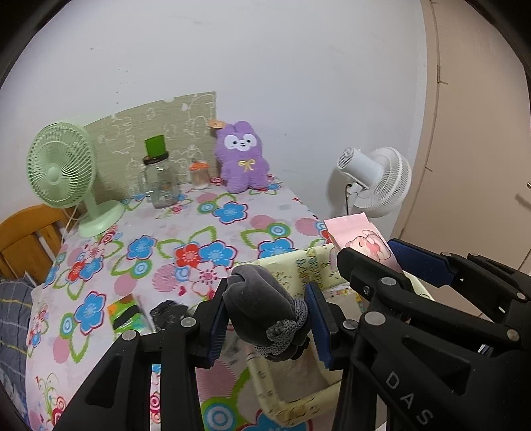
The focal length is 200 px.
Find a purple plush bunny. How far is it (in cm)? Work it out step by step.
Position in the image: (242, 156)
Edge pixels: (219, 162), (262, 152)
Size in pixels = sqrt((262 - 219)^2 + (162 - 152)^2) = 44 px
Physical size ≈ 12.3 cm
Distance from the camera = focal length * physical size / size in pixels = 200 * 12.3 / 44 = 55.9 cm
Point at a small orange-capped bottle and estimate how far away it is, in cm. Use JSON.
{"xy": [200, 174], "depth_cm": 54.3}
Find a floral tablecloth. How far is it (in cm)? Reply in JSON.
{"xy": [186, 232], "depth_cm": 41.1}
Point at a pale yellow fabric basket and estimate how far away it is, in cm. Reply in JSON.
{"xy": [299, 401], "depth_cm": 11.0}
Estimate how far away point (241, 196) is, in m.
0.53
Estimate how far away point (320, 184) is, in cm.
82.5
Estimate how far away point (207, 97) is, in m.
0.49
